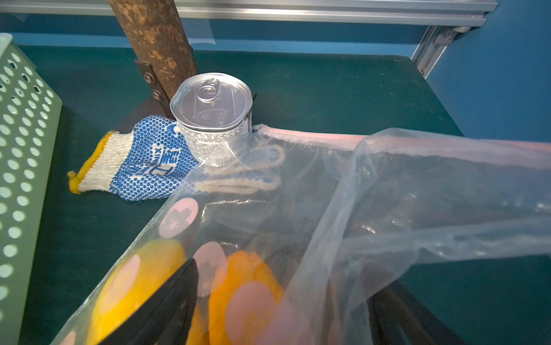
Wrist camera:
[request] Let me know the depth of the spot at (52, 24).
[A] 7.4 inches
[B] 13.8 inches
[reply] B
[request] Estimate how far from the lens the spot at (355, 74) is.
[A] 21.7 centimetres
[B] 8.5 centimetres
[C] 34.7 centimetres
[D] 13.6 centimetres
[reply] C
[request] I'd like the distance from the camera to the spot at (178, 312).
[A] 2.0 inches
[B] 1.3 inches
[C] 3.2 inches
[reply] C
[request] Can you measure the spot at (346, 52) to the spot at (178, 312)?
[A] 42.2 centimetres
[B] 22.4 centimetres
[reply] A
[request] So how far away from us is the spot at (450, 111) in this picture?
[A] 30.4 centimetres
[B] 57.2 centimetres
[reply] A
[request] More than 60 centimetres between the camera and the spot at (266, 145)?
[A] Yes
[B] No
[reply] B
